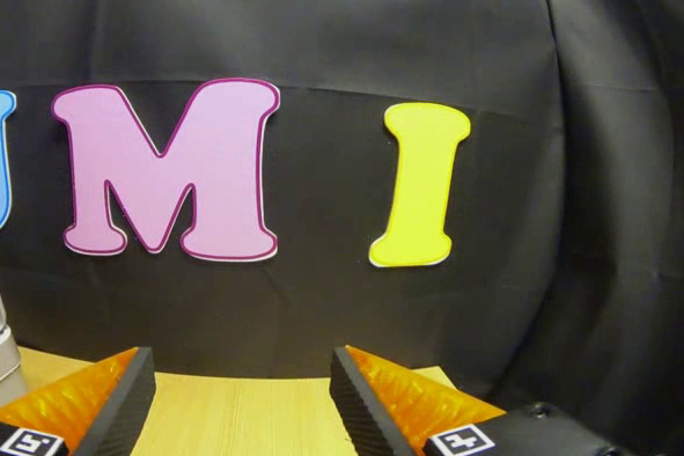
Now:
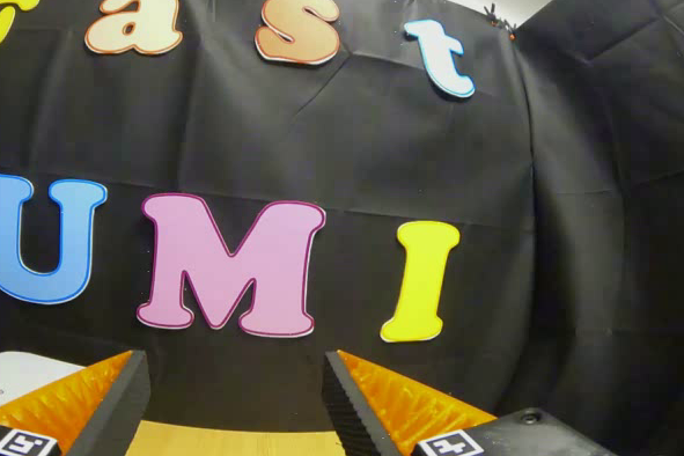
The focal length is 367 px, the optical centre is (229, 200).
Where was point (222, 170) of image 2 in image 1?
[143, 51]
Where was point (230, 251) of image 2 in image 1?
[159, 150]
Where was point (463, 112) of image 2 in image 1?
out of view
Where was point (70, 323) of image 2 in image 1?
[1, 258]
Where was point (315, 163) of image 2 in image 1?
[263, 31]
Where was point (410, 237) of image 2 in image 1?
[402, 124]
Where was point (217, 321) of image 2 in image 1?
[154, 243]
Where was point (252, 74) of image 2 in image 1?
out of view
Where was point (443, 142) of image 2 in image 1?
[439, 10]
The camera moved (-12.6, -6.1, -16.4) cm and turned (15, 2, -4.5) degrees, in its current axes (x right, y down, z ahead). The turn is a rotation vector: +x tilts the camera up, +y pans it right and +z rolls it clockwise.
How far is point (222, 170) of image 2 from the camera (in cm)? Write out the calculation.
Same point in image 1: (143, 51)
Lens distortion: too large to triangulate
Depth ~ 72.3 cm
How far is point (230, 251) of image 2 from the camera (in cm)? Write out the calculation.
Same point in image 1: (159, 150)
Lens distortion: too large to triangulate
Depth ~ 70.1 cm
